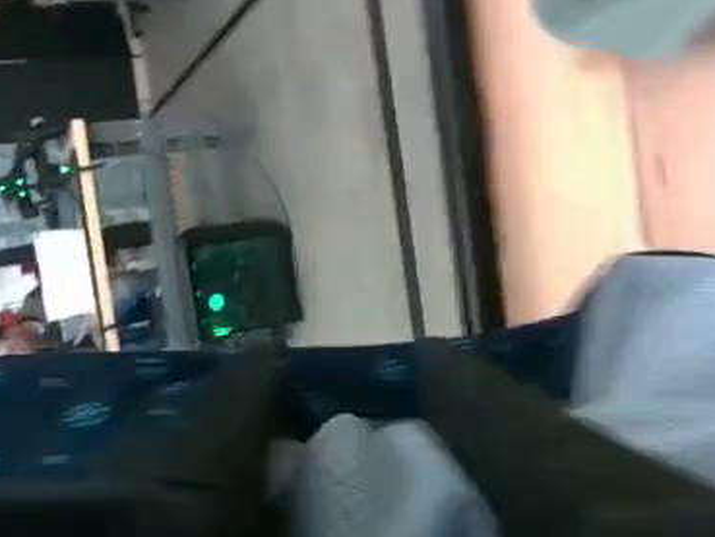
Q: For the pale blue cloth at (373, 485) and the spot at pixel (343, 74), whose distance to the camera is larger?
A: The spot at pixel (343, 74).
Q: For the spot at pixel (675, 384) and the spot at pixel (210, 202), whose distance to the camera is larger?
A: The spot at pixel (210, 202).
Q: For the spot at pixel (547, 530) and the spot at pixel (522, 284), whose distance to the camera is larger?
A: The spot at pixel (522, 284).
